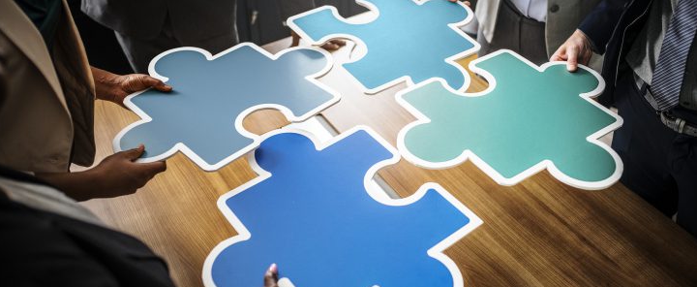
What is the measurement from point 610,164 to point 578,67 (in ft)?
1.24

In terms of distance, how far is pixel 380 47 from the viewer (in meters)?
1.52

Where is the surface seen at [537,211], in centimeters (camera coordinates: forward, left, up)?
(133, -48, -17)

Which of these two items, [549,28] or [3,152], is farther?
[549,28]

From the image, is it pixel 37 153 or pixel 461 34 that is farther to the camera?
pixel 461 34

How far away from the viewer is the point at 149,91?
1353mm

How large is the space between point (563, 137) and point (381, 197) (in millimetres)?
473

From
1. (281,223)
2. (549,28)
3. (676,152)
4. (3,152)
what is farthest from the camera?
(549,28)

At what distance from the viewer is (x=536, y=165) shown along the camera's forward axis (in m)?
1.17

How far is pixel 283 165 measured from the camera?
1220mm

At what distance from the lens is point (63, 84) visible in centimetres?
120

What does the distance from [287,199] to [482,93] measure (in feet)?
1.97

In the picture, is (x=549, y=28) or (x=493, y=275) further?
(x=549, y=28)

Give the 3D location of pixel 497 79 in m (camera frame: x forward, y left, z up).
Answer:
(1.42, -0.41, 0.17)

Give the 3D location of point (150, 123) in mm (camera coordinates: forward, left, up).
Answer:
(1266, 481, 48)

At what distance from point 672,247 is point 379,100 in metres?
0.88

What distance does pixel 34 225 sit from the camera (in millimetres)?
586

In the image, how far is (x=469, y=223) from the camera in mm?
1084

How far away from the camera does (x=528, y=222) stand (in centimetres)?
130

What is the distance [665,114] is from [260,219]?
3.52 feet

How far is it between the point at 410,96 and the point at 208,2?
0.95 m

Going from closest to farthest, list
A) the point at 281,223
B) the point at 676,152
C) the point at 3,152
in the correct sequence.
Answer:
the point at 3,152 < the point at 281,223 < the point at 676,152

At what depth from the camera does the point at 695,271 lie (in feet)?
3.88
